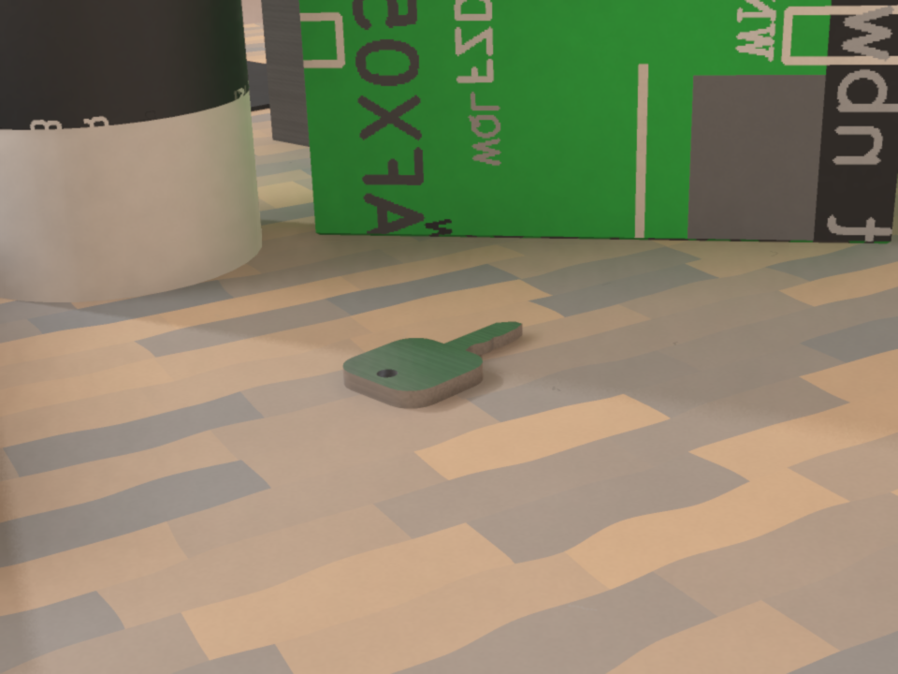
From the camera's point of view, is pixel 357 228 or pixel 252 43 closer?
pixel 357 228

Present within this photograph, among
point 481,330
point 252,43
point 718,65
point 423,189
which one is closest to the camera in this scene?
point 481,330

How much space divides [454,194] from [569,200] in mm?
29

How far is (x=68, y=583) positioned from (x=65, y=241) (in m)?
0.126

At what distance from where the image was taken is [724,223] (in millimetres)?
318

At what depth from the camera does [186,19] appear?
283 millimetres

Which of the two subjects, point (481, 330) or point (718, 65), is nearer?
point (481, 330)

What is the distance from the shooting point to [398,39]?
0.314 meters

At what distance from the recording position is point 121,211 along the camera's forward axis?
0.287 meters

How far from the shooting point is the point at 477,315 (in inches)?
10.84

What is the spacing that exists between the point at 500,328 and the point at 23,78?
0.116m

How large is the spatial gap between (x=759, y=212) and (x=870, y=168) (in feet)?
0.092

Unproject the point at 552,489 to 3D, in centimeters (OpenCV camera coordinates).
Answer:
(1.6, 2.4, 20.0)

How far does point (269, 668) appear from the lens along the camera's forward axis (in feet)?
0.521

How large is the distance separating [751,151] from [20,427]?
0.182m

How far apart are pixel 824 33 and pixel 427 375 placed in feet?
0.445

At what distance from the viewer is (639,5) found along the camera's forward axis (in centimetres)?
30.2

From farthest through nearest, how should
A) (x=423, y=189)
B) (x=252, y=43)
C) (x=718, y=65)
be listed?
(x=252, y=43)
(x=423, y=189)
(x=718, y=65)

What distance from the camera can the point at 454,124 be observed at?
1.048 feet

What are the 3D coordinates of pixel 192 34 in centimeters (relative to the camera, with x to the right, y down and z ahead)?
(-5.8, -6.8, 28.5)

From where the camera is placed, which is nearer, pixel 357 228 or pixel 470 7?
pixel 470 7

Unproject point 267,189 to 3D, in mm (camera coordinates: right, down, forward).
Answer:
(-55, -44, 384)

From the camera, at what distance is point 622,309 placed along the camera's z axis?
0.906 ft
